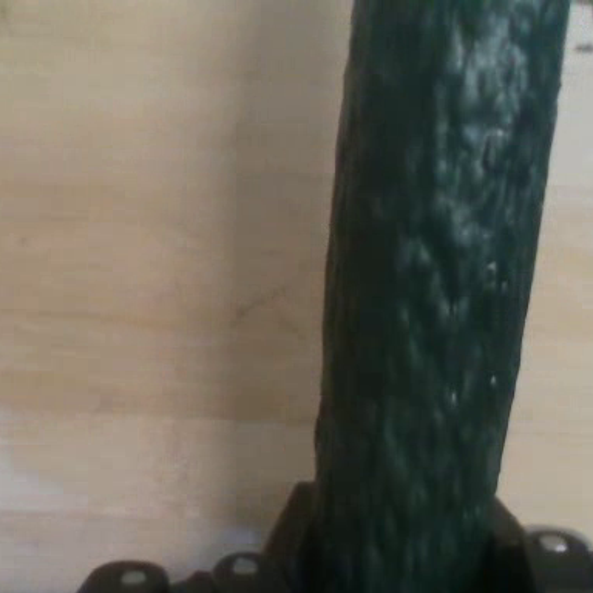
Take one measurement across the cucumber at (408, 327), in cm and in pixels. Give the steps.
Actual size ~ 2.8 cm
Edge pixels: (325, 317), (521, 341)
Size in the image = sqrt((521 - 325)**2 + (341 - 317)**2) = 197 px
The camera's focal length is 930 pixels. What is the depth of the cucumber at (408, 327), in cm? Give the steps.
Distance = focal length * actual size / size in the image = 930 * 2.8 / 197 = 13.2 cm
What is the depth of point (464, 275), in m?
0.129
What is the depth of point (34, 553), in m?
0.174
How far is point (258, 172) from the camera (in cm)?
18.7
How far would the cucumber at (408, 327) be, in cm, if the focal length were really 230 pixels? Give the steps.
Distance = focal length * actual size / size in the image = 230 * 2.8 / 197 = 3.3 cm
